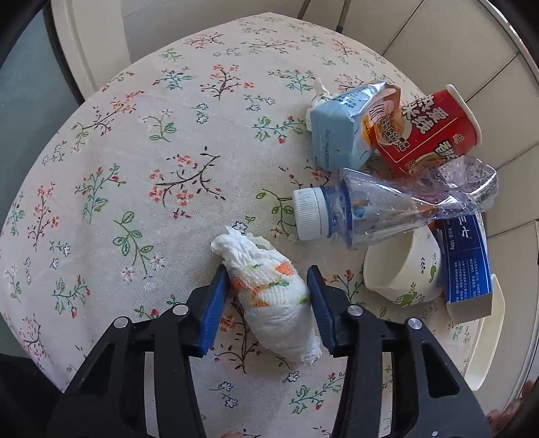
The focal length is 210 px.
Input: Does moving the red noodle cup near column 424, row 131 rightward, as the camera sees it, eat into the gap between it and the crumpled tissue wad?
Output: no
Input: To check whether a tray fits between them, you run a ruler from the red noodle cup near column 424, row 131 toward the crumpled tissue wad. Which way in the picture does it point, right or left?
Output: left
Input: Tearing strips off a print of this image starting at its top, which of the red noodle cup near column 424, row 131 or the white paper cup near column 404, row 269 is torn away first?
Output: the red noodle cup
